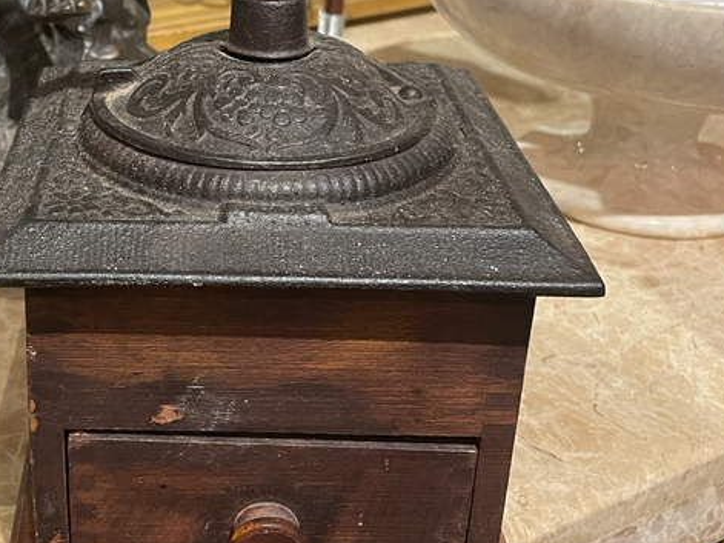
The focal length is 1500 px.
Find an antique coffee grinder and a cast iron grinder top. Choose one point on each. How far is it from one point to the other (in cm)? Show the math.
Antique coffee grinder: pixel (268, 333), depth ≈ 41.7 cm
Cast iron grinder top: pixel (272, 153), depth ≈ 43.3 cm
Gap in the image plane ≈ 5.0 cm
Depth gap = 43.3 − 41.7 = 1.6 cm
Total distance = √(gap in the image plane² + depth gap²) = √(5.0² + 1.6²) = 5.2 cm
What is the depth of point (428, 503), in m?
0.434
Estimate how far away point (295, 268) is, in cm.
40.2
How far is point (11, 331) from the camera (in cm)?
62.1
